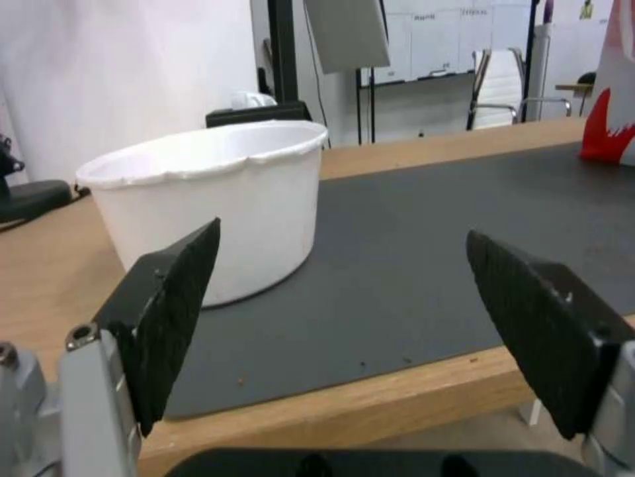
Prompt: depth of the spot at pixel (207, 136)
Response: Approx. 415 millimeters.

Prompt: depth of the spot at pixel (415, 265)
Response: Approx. 301 millimeters.

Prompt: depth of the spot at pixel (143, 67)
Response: Approx. 719 millimeters.

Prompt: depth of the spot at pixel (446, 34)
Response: Approx. 2818 millimeters.

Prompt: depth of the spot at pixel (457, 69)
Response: Approx. 2906 millimeters.

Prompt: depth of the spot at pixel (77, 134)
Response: Approx. 729 millimeters.

